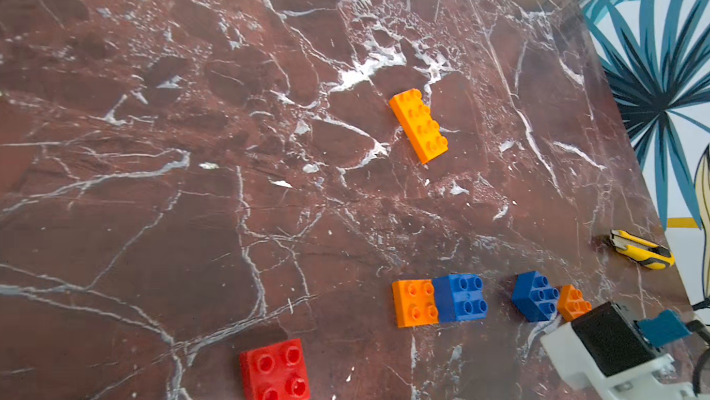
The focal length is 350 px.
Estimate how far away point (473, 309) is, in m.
0.260
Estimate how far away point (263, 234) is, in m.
0.229
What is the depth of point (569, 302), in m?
0.358
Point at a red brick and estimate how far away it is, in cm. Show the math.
Pixel: (274, 376)
Opposite edges: (243, 385), (307, 372)
Size in the image = √((307 - 243)² + (385 - 372)²) = 65 px
Physical size ≈ 3.5 cm
Depth = focal length · physical size / size in the image = 350 · 3.5 / 65 = 18.8 cm
